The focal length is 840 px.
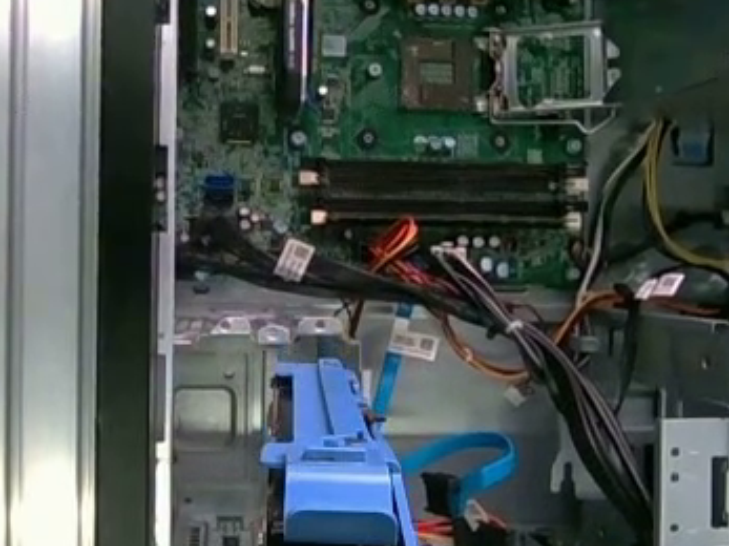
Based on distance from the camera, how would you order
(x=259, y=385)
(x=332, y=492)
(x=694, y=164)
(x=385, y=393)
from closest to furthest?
(x=332, y=492) → (x=385, y=393) → (x=259, y=385) → (x=694, y=164)

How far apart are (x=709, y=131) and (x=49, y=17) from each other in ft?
1.27

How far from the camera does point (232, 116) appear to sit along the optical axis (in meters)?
0.45

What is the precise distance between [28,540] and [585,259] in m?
0.35

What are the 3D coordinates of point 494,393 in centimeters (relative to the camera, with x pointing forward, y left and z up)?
(49.5, -7.4, -7.0)

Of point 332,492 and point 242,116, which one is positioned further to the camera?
point 242,116

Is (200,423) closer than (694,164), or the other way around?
(200,423)

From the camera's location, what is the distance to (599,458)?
1.224 ft

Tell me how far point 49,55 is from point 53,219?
3.62 inches

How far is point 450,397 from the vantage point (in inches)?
19.31

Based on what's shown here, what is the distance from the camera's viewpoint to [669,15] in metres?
0.41

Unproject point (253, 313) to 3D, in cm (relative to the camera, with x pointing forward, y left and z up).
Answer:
(45.9, 6.2, -2.3)

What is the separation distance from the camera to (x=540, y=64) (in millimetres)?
480

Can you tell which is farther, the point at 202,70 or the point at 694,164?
the point at 694,164

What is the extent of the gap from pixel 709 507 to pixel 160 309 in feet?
0.75

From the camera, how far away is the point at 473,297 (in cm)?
41.8

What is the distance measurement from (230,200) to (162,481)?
7.37 inches

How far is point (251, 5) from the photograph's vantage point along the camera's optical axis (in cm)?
44.7

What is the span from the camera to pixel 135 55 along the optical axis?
289 mm

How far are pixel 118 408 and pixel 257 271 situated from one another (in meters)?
0.12

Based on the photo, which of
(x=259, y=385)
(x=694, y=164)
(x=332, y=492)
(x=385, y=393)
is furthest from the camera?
(x=694, y=164)

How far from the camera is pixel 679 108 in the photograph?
0.45 meters

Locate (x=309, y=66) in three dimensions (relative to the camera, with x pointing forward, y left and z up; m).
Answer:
(0.392, 0.026, 0.098)
